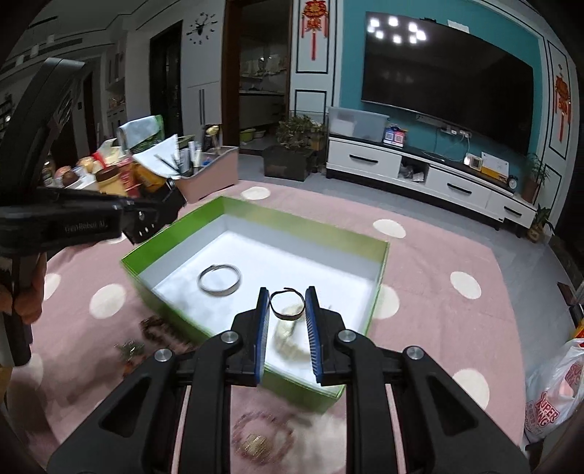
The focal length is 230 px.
Need depth of point (416, 243) from the camera. I need it in mm.
approx. 395 millimetres

Is point (335, 127) farther from the camera than point (255, 340), or is it the other way around?
point (335, 127)

Say the depth of point (434, 125). I need it in mm.
approx. 1472 millimetres

Estimate the distance that separates point (434, 125) and point (342, 101). I need it in mm.
approx. 859 millimetres

Could you estimate how far point (430, 404) is from the camera in mm?
approx. 40 millimetres

How far does point (342, 101) lie from the point of view of this shot in mm?
approx. 1753 millimetres

From where this photo was taken, how far away is point (468, 307) in mm?
approx. 255 millimetres

